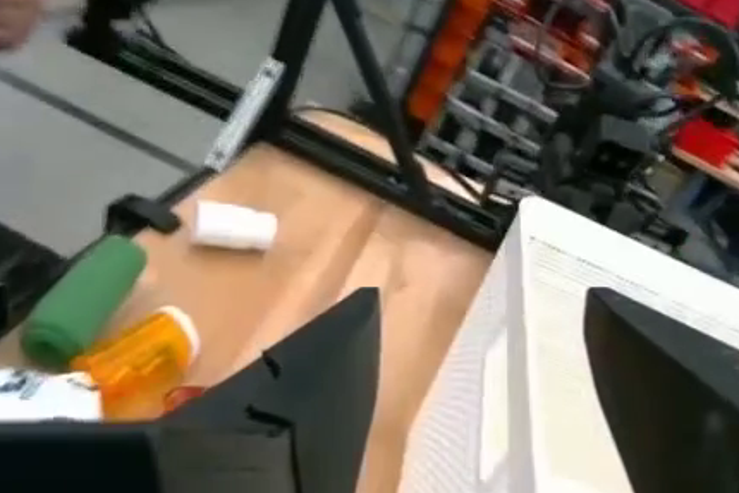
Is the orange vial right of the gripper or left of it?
Left.
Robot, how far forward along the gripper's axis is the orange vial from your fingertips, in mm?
206 mm.
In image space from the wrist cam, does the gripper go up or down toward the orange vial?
Down.
